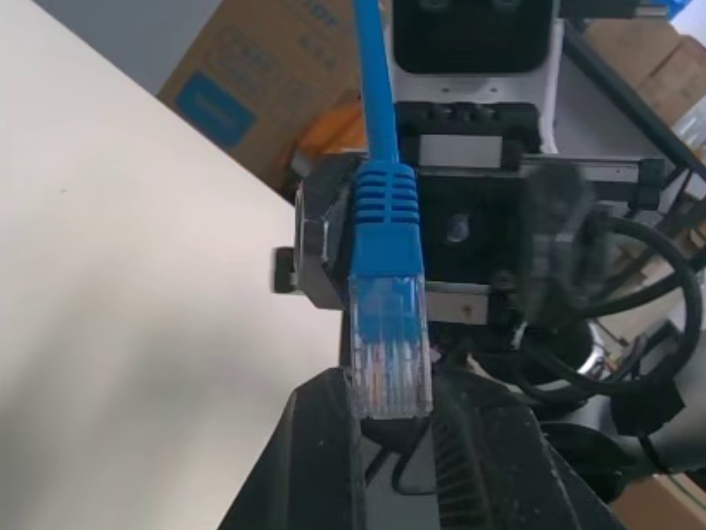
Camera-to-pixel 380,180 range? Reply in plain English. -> Pixel 380,180 appears at a camera distance of 11.4 cm.
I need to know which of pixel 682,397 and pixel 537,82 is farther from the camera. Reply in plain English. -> Looking at pixel 682,397 and pixel 537,82, the one further back is pixel 682,397.
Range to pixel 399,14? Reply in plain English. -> Looking through the camera, pixel 399,14 is about 18.0 cm away.
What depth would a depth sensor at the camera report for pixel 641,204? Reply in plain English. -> Along the camera's viewing axis, pixel 641,204 is 17.8 cm out.
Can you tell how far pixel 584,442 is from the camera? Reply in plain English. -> Pixel 584,442 appears at a camera distance of 31.4 cm.
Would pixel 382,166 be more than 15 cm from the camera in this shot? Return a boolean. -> false
